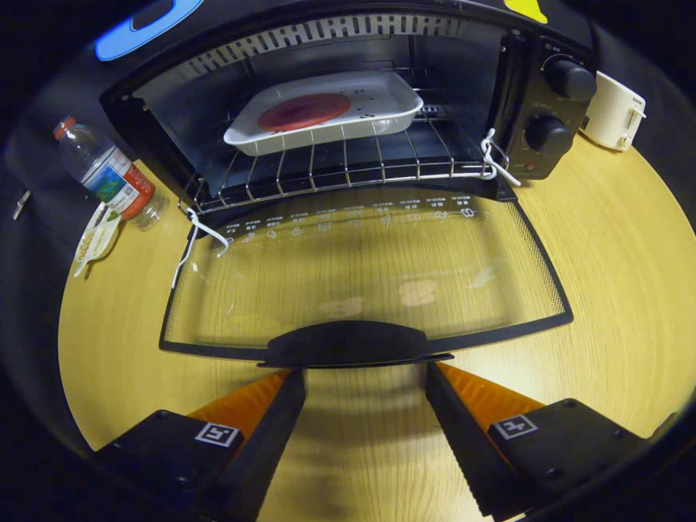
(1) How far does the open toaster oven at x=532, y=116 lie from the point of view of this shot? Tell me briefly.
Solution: Looks like 119 millimeters.
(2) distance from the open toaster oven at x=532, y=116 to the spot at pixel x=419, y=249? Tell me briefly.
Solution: Estimated: 146 millimeters.
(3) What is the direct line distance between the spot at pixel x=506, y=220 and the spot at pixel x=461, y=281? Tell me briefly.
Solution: 78 millimeters or so.
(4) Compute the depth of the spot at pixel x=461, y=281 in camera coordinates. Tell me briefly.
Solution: Looks like 174 millimeters.
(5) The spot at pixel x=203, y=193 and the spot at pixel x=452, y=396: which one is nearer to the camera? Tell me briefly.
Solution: The spot at pixel x=452, y=396, by the look of it.
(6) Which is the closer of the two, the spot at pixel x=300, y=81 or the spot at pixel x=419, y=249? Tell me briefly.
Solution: Going with the spot at pixel x=419, y=249.
